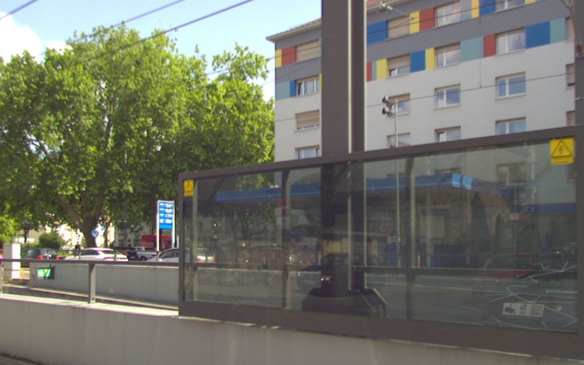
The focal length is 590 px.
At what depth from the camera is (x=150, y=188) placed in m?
57.9

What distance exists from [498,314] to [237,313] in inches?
243

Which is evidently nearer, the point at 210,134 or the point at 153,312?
the point at 153,312

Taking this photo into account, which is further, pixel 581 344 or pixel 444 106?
pixel 444 106

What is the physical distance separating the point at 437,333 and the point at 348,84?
878cm

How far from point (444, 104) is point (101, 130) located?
27.7m

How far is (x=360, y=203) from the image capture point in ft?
13.3

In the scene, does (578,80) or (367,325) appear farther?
(367,325)

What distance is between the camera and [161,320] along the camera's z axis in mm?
15164

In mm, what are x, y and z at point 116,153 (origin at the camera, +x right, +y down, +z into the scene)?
(-15900, -2588, 52400)

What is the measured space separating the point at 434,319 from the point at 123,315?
8700mm

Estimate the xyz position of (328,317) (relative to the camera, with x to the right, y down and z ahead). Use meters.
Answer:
(0.79, 2.90, 13.00)

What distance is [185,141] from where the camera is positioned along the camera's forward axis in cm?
5465

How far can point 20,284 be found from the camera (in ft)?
69.4

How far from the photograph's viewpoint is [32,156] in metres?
47.8

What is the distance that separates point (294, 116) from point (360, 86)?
46509mm

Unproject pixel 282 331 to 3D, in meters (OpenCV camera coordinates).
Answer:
(-0.22, 3.22, 12.99)

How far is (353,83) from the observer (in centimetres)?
417

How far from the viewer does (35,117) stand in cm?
4710

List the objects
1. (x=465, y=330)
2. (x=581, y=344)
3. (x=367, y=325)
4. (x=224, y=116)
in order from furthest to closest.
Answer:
(x=224, y=116), (x=367, y=325), (x=465, y=330), (x=581, y=344)

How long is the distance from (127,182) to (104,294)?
34.2 metres

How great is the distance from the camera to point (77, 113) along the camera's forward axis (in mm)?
46255

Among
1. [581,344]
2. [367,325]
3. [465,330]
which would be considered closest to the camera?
[581,344]
